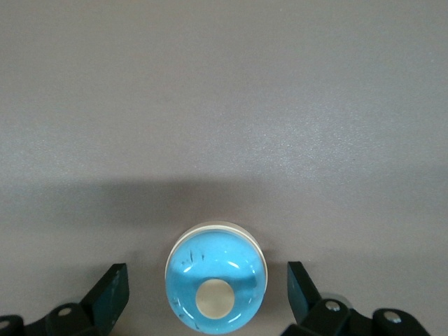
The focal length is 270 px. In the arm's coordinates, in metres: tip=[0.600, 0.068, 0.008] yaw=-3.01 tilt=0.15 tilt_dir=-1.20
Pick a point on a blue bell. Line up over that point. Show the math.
Blue bell: pixel (215, 288)
Going straight down, the gripper lands at: (207, 267)
Error right in the image ≈ 0.006 m
Error up in the image ≈ -0.004 m
Image right, in the arm's axes = (cos(yaw), sin(yaw)) = (cos(-3.01), sin(-3.01)) = (-0.991, -0.131)
Image up, in the arm's axes = (-sin(yaw), cos(yaw)) = (0.131, -0.991)
Move = error right · image right + error up · image up = 0.006 · (-0.991, -0.131) + (-0.004) · (0.131, -0.991) = (-0.006, 0.003) m
Target = tip + move = (0.600, 0.068) + (-0.006, 0.003) = (0.594, 0.071) m
Distance to move = √((-0.006)² + 0.003²) = 0.007 m
Lined up before the move (within 0.02 m)? 0.007 < 0.02, so yes
